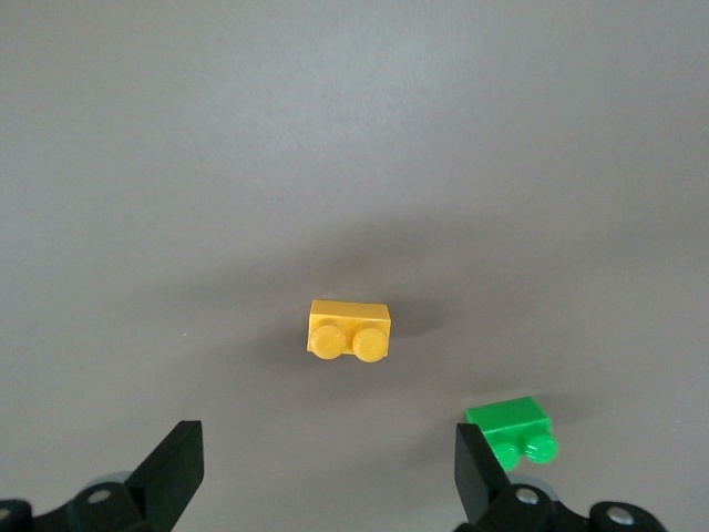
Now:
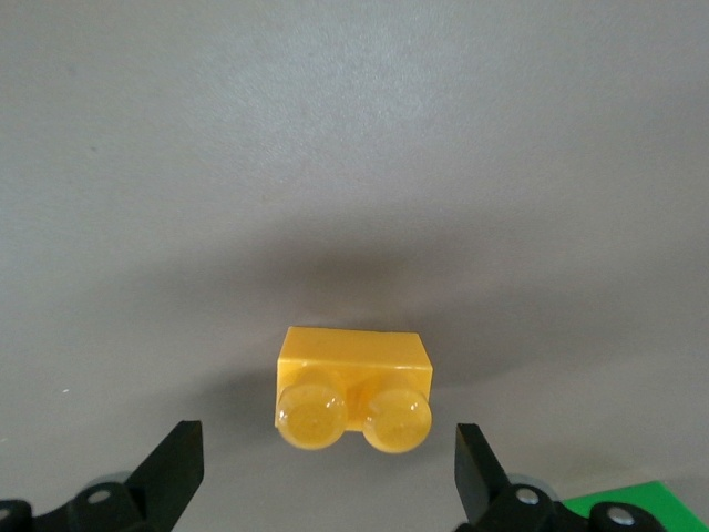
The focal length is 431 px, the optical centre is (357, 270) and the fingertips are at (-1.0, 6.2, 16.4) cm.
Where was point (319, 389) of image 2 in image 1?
[332, 328]
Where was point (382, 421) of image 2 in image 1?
[363, 345]
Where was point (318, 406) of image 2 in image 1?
[331, 337]
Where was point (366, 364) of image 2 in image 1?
[356, 318]
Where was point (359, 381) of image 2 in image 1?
[352, 326]
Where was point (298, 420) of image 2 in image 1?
[321, 344]
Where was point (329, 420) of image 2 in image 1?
[337, 344]
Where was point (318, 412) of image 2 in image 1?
[331, 340]
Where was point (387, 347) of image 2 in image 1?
[367, 310]
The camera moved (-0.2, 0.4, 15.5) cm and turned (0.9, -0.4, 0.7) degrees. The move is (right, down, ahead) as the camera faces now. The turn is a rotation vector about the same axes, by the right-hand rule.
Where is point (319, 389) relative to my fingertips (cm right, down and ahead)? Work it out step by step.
Match in image 1: (332, 328)
Lens distortion: small
Without the rotation = (332, 328) rotated by (-0.9, 0.4, -0.7) degrees = (336, 335)
Disparity in y = 335 - 389 = -54 px
Pixels from centre = 335 - 270 = 65 px
Depth = (focal length * move down - pixels from centre * move ahead) / disparity = (431 * 0.4 - 65 * 15.5) / (-54) = (172.4 - 1007.5) / (-54) = -835.1 / (-54) = 15.5 cm
Right of the camera = (x - centre x) * depth / focal length = (319 - 357) * 15.5 / 431 = -1.4 cm
Down from the camera = (y - centre y) * depth / focal length = (389 - 270) * 15.5 / 431 = 4.3 cm
From the fingertips = (right, down, depth) - fingertips = (-1.4, 4.3, 15.5) - (-1.0, 6.2, 16.4) = (-0.4, -1.9, -0.9) cm
If I closed now, would that point be between the fingertips? no
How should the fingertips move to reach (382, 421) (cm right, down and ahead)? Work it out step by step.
Match in image 1: (363, 345)
Lens distortion: small
Without the rotation = (363, 345) rotated by (-0.9, 0.4, -0.7) degrees = (367, 352)
Disparity in y = 352 - 421 = -69 px
Pixels from centre = 352 - 270 = 82 px
Depth = (focal length * move down - pixels from centre * move ahead) / disparity = (431 * 0.4 - 82 * 15.5) / (-69) = (172.4 - 1271) / (-69) = -1098.6 / (-69) = 15.9 cm
Right of the camera = (x - centre x) * depth / focal length = (382 - 357) * 15.9 / 431 = 0.9 cm
Down from the camera = (y - centre y) * depth / focal length = (421 - 270) * 15.9 / 431 = 5.6 cm
From the fingertips = (right, down, depth) - fingertips = (0.9, 5.6, 15.9) - (-1.0, 6.2, 16.4) = (1.9, -0.6, -0.5) cm
If I closed now, would that point be between the fingertips? yes
